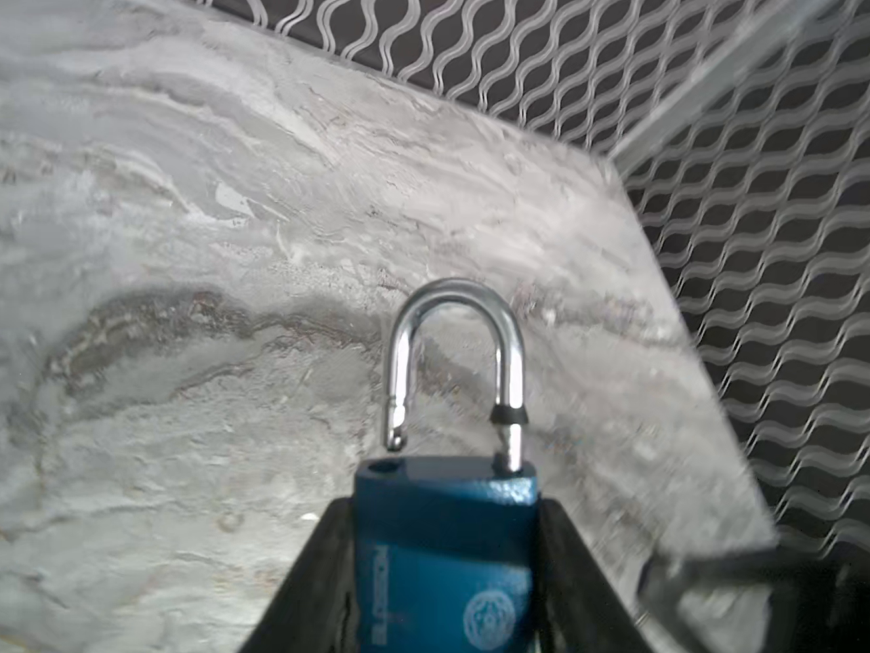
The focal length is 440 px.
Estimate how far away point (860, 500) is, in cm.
53.1
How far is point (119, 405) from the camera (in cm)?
27.3
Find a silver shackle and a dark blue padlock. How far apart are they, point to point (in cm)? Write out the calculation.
Silver shackle: at (449, 291), depth ≈ 9.4 cm
Dark blue padlock: at (445, 512), depth ≈ 8.5 cm
Difference in the image plane ≈ 4.0 cm
Depth difference = 9.4 - 8.5 = 0.9 cm
Distance = sqrt(difference in the image plane^2 + depth difference^2) = sqrt(4.0^2 + 0.9^2) = 4.1 cm
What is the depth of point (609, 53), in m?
0.664
